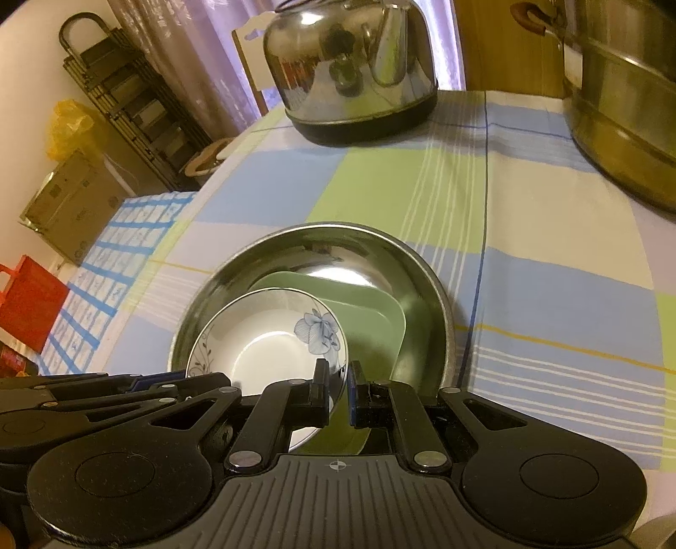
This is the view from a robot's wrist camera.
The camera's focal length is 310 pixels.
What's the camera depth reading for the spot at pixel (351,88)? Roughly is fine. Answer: It's about 32cm away.
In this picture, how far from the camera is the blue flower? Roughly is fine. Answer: Estimated at 17cm.
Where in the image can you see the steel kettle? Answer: (351,63)
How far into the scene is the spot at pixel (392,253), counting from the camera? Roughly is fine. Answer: Maybe 23cm.
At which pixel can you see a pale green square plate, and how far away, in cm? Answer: (372,317), 23cm
